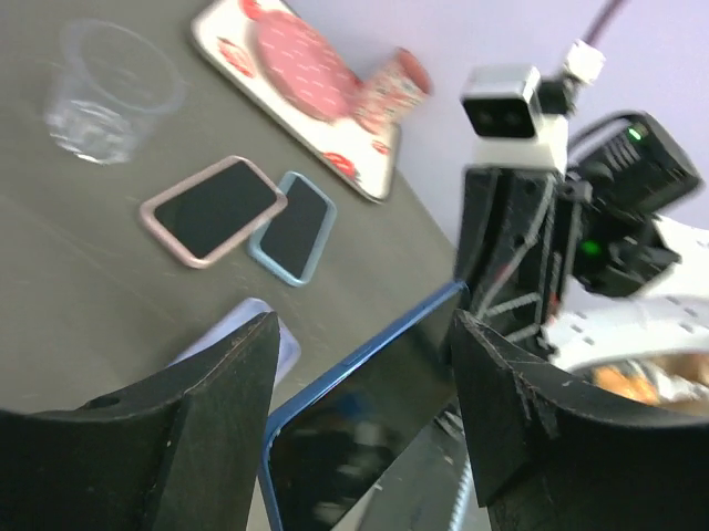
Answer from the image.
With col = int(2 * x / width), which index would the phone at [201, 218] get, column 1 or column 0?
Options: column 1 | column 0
column 0
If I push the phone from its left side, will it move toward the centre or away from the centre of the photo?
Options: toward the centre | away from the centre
toward the centre
